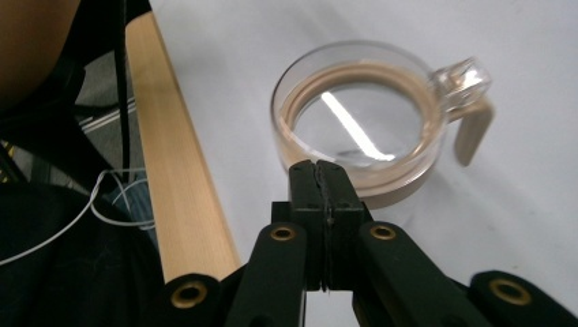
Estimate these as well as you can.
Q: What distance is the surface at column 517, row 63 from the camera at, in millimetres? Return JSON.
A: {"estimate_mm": 244}
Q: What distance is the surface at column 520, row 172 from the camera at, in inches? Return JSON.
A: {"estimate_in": 8.0}
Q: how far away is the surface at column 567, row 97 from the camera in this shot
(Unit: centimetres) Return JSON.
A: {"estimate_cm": 22.1}
